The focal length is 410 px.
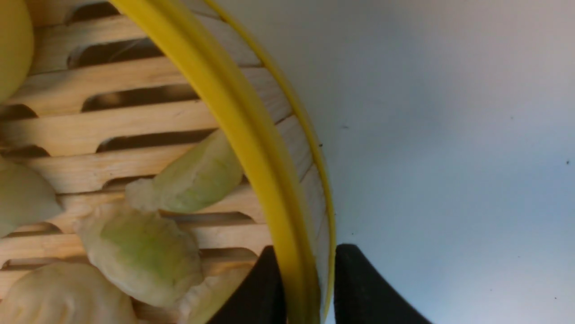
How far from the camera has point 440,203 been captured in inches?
6.03

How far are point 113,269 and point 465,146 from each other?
125 mm

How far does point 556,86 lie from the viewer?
5.38 inches

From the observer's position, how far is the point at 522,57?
136 millimetres

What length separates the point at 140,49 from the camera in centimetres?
12.8

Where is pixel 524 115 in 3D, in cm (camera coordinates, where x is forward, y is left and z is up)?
(14.1, -7.8, 1.9)

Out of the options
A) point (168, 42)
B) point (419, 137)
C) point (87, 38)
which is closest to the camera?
point (168, 42)

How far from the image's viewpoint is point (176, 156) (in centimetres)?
13.1

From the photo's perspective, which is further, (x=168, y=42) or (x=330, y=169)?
(x=330, y=169)

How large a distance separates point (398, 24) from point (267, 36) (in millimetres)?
46

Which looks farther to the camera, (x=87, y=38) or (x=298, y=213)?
(x=87, y=38)

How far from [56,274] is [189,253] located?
1.85 inches

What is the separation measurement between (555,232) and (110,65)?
164 millimetres

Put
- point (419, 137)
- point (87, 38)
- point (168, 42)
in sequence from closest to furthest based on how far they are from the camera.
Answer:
point (168, 42) → point (87, 38) → point (419, 137)

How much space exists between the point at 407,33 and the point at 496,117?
0.043 metres

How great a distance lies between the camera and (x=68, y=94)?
0.132 metres

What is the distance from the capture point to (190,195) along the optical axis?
4.71 inches

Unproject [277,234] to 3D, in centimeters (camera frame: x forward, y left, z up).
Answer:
(8.6, 0.4, -1.4)

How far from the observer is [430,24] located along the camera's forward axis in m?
0.137

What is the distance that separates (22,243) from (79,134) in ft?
0.164

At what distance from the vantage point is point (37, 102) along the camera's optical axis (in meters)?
0.133

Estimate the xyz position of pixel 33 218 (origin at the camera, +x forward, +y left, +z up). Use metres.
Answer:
(0.138, 0.088, -0.016)

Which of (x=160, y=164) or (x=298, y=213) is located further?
(x=160, y=164)
